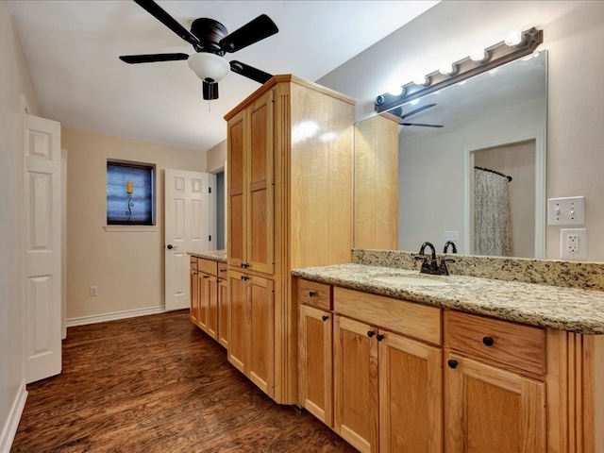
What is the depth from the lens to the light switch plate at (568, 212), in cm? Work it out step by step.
Opposite edges: (547, 211), (584, 211)
Actual size parallel to the image plane: about 16.1 cm
Apparent size = 584 - 547 = 37 px
Focal length: about 290 px
Depth = focal length * actual size / apparent size = 290 * 16.1 / 37 = 126.2 cm
